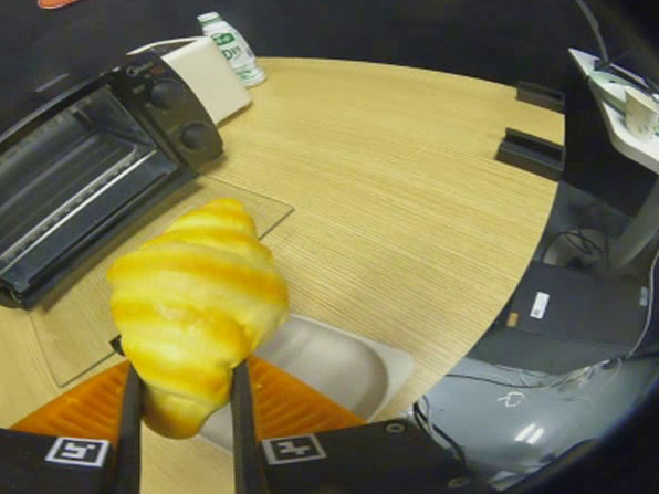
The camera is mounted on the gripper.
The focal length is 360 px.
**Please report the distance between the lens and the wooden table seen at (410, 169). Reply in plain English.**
It's 40.1 centimeters away.

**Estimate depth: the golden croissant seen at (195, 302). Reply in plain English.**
Maybe 11.6 centimeters.

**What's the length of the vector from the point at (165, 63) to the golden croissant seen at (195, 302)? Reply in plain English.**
33.3 centimeters or so.

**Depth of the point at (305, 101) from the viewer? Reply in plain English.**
It's roughly 52.2 centimeters from the lens.

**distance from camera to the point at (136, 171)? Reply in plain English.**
Roughly 39.8 centimeters from the viewpoint.

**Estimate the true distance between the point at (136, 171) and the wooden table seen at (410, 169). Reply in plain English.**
Roughly 33.5 centimeters in a straight line.

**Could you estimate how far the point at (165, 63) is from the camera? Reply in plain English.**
That's 30.8 centimeters.

